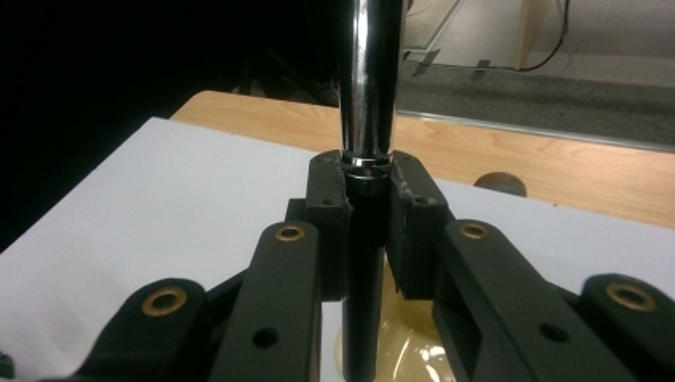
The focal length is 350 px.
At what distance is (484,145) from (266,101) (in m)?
0.346

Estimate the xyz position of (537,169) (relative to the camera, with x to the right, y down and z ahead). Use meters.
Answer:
(0.204, -0.022, 0.351)

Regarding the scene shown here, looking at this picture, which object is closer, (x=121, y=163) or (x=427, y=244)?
(x=427, y=244)

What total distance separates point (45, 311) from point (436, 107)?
4.580 ft

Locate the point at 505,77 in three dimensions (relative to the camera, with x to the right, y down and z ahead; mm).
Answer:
(714, -481, 1458)

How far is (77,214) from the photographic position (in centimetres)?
48.2

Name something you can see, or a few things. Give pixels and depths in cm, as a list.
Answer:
- cream cup [398,341]: 25.8 cm

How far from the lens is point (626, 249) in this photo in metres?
0.261

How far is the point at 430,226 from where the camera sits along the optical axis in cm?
7.7

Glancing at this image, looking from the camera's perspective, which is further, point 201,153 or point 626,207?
point 201,153

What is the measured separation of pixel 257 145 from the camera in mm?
464

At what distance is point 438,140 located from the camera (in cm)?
41.2

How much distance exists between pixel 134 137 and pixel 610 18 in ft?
6.235

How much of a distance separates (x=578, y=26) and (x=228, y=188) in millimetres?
1778

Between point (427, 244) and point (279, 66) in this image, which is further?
point (279, 66)

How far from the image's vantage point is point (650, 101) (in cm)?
118.5

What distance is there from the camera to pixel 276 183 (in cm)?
40.8

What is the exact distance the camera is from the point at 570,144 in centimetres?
35.8
